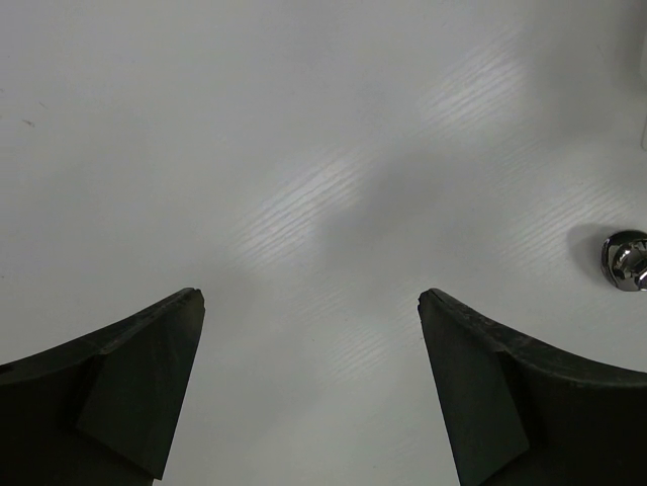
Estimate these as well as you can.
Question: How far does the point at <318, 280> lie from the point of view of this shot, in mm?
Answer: 313

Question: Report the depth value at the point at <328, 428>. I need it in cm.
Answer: 33

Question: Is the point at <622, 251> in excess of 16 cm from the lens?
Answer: Yes.

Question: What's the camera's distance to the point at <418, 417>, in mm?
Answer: 321

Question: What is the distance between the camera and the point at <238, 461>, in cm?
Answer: 35

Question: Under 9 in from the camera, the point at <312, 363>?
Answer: No.

